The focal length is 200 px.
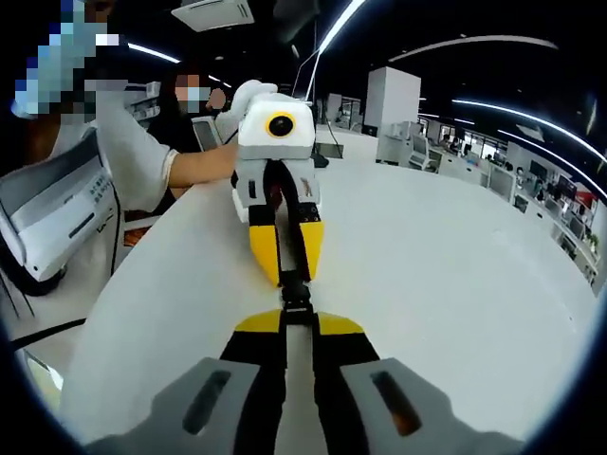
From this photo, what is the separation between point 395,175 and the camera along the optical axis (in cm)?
50.8

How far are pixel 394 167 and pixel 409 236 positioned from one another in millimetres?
460

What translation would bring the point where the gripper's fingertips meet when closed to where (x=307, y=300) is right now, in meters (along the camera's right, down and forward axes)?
(-0.008, 0.000, 0.009)

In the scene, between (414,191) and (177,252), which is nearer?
(177,252)

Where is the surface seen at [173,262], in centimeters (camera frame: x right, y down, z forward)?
(-13.0, 3.7, 16.5)

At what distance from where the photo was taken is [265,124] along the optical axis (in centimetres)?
16.6

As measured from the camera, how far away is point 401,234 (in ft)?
0.779

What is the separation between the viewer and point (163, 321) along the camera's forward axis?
10.9cm

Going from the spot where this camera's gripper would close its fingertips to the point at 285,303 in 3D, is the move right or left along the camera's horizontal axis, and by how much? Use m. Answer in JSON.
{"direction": "left", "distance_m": 0.025}

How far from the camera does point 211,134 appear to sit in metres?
0.990

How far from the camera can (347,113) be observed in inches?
175.40

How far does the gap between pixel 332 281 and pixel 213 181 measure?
12.47 inches

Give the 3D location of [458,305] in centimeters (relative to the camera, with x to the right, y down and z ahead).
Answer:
(14.6, 7.6, 13.3)

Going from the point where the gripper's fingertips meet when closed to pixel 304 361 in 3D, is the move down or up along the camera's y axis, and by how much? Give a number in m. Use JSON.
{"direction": "down", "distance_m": 0.029}

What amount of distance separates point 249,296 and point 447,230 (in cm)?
29.5

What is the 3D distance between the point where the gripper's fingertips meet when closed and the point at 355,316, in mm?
31

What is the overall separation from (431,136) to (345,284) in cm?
555.3

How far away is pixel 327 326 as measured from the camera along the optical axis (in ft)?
0.302

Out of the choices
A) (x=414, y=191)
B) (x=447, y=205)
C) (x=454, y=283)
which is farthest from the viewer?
(x=414, y=191)

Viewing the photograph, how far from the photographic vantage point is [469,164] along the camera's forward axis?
176.2 centimetres

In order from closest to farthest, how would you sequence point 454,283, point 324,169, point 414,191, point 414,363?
1. point 414,363
2. point 454,283
3. point 414,191
4. point 324,169

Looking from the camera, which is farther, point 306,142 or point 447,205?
point 447,205

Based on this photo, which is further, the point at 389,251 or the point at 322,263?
the point at 389,251

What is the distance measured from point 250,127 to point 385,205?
0.810ft

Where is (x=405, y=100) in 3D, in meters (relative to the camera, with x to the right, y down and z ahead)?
(2.176, -2.641, 3.214)

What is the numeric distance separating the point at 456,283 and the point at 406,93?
4611 mm

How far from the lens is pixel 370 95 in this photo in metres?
3.704
